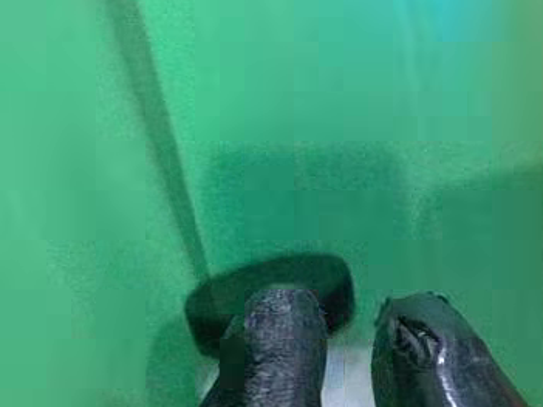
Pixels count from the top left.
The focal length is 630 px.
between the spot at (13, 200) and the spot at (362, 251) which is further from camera The spot at (362, 251)
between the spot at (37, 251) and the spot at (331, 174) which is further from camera The spot at (331, 174)
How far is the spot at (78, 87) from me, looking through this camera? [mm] 397mm
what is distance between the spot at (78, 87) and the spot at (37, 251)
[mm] 119mm
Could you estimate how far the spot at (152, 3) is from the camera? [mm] 428mm
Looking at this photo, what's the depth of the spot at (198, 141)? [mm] 436mm
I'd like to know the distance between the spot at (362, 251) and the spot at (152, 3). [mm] 213mm
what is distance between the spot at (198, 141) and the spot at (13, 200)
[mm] 146mm
